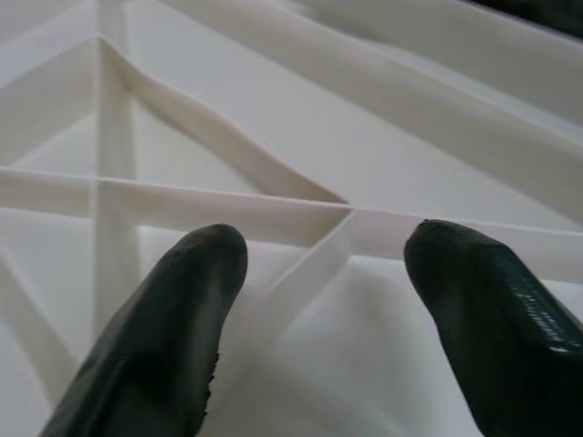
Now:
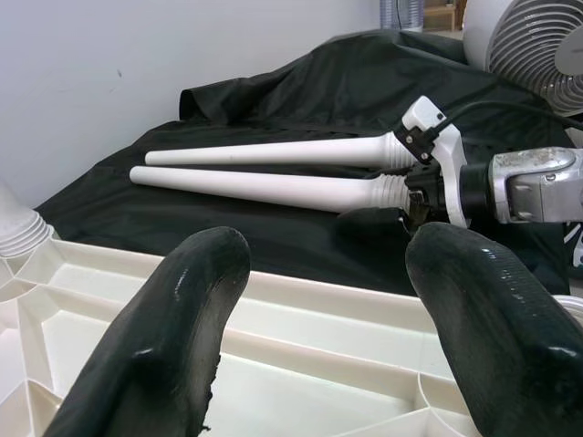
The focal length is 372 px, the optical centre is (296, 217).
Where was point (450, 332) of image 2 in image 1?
on the gripper
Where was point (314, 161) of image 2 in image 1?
out of view
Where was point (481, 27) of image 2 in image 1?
out of view
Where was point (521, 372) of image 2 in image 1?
on the gripper
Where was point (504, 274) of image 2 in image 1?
on the gripper
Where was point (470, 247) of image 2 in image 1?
on the gripper
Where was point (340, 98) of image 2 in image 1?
out of view
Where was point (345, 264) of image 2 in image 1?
out of view
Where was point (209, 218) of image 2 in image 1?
out of view
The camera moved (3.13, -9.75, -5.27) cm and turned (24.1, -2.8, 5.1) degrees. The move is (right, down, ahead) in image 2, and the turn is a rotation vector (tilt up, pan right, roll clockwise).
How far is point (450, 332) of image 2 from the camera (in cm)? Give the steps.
Match in image 1: it moves with the camera, so can't triangulate
Depth by eye ≈ 8.2 cm
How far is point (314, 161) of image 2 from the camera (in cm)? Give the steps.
Match in image 1: out of view, so can't triangulate
Depth by eye ≈ 50.0 cm
